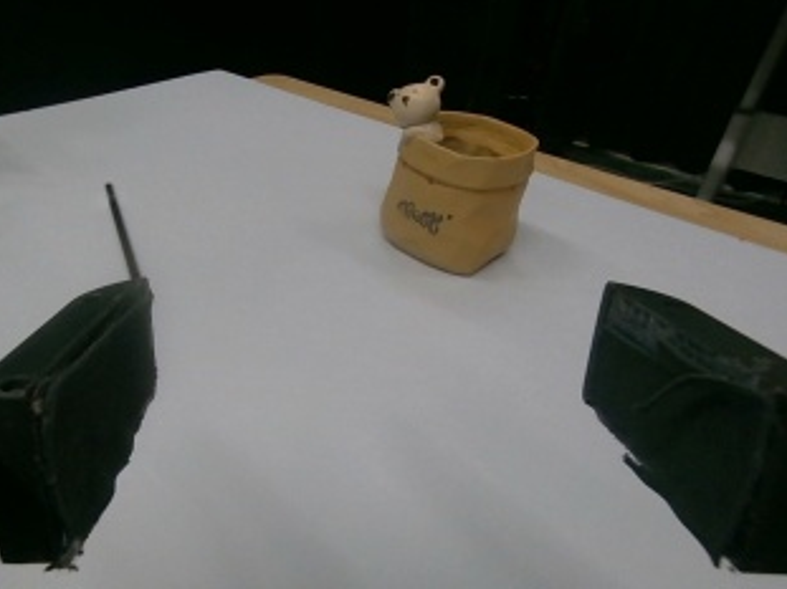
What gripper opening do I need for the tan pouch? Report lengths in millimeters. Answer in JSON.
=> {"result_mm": 75}
